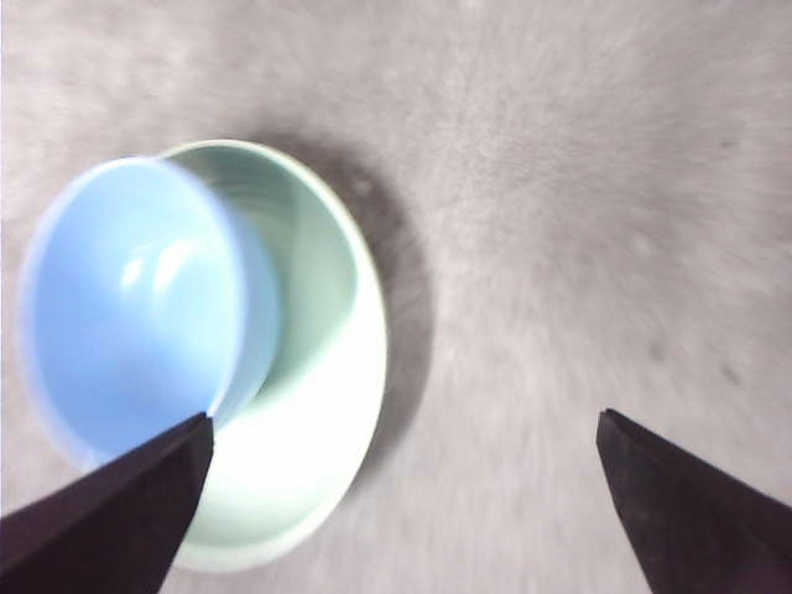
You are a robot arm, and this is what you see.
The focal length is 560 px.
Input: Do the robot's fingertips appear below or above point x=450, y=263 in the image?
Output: Below
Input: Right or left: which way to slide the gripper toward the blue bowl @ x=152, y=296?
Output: Left
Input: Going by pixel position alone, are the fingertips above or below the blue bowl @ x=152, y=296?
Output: Below
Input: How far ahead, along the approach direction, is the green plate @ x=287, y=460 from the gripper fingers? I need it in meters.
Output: 0.112 m
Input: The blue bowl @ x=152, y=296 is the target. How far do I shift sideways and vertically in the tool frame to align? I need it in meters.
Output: Left by 0.132 m, then down by 0.033 m
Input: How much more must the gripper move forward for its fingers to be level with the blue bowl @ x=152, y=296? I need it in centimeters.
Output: 16.7 cm
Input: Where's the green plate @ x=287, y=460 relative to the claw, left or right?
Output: Left
